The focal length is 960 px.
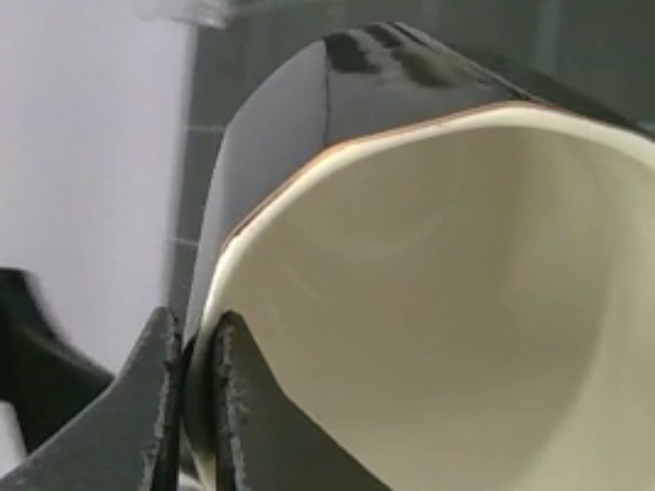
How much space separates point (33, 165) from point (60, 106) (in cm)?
6.3

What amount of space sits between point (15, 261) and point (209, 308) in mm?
813

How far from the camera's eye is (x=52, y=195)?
35.71 inches

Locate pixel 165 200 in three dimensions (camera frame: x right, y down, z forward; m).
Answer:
(-0.164, -0.046, 0.956)

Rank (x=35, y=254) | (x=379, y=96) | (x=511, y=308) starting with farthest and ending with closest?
1. (x=35, y=254)
2. (x=511, y=308)
3. (x=379, y=96)

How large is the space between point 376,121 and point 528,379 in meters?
0.073

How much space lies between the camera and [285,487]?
0.082 m

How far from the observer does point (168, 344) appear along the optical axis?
12.4cm

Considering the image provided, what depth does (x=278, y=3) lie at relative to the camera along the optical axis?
0.818 m

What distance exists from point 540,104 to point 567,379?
2.55 inches

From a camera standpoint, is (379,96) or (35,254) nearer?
(379,96)

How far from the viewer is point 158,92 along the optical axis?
0.962 m

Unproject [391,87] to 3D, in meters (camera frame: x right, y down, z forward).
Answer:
(0.009, -0.023, 0.143)

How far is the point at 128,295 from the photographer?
0.965 metres

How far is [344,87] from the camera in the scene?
15.0 cm

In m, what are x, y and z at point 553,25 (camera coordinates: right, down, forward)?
(0.134, -0.133, 0.591)

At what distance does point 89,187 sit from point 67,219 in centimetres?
3.9

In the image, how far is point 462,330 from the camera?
188mm

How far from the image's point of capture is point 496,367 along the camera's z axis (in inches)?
7.29

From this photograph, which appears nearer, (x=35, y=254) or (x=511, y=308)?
(x=511, y=308)

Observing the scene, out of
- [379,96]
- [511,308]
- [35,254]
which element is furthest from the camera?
[35,254]

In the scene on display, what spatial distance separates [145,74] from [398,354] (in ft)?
2.665
